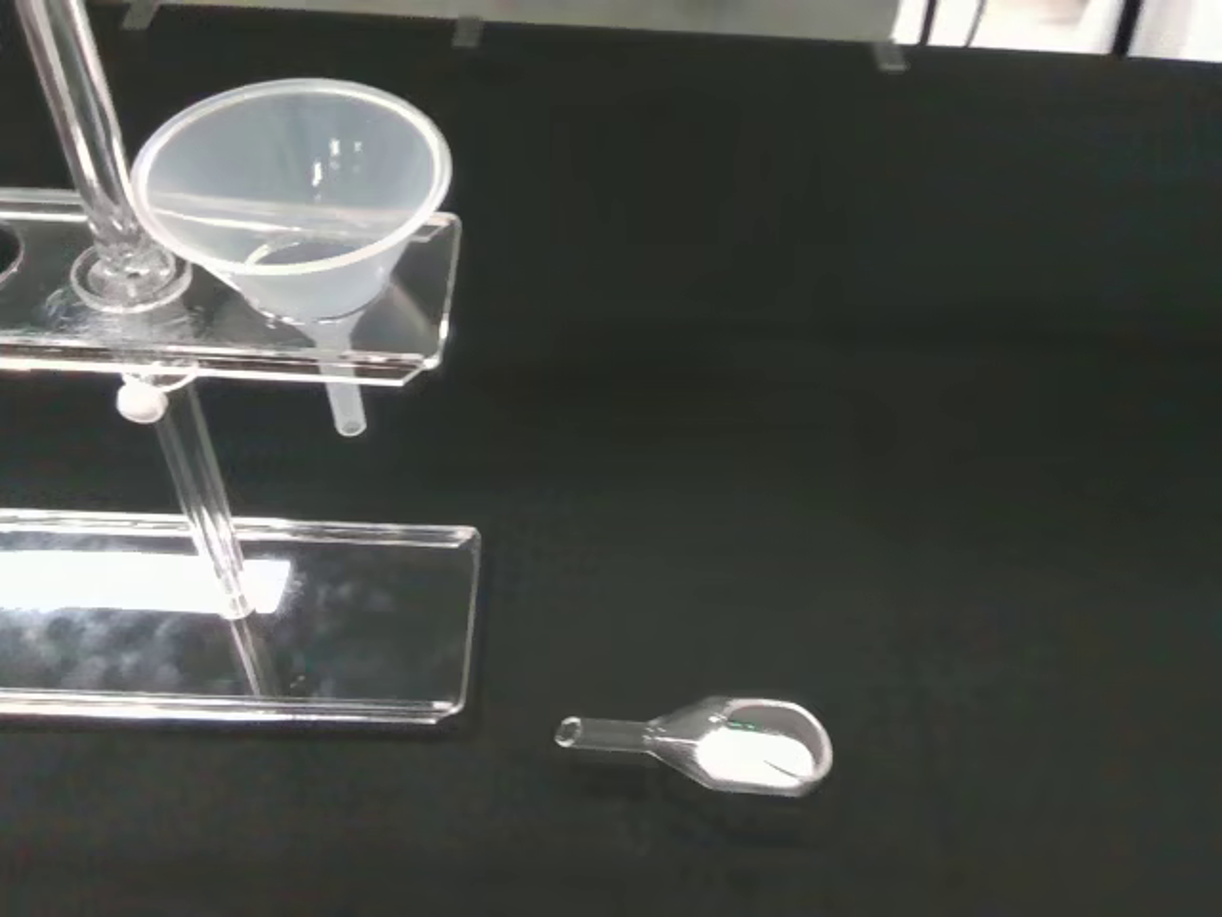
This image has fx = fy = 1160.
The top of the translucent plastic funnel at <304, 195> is 22 cm above the work surface.
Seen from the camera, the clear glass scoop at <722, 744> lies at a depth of 46 cm.
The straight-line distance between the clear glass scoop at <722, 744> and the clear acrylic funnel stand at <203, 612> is 22 cm.
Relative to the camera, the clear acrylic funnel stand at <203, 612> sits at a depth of 49 cm.
